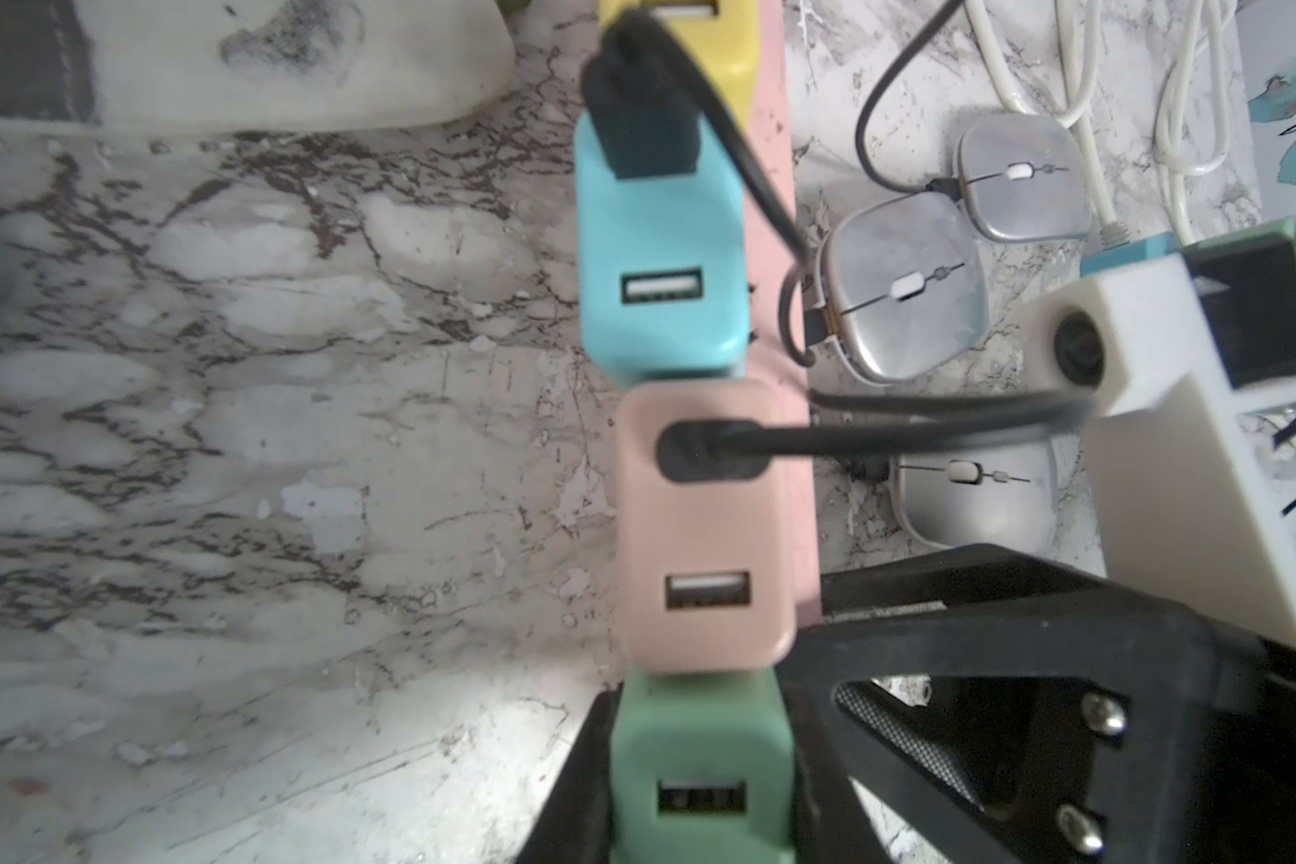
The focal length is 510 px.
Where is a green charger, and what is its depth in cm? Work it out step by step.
Location: (702, 743)
Endpoints: (610, 766), (794, 766)
Size in pixels = 794 - 610 = 184 px
True size ≈ 2.4 cm
Depth = focal length × true size / size in pixels = 510 × 2.4 / 184 = 6.7 cm
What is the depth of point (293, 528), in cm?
11.0
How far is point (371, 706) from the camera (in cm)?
11.4
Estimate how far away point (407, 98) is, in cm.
11.8
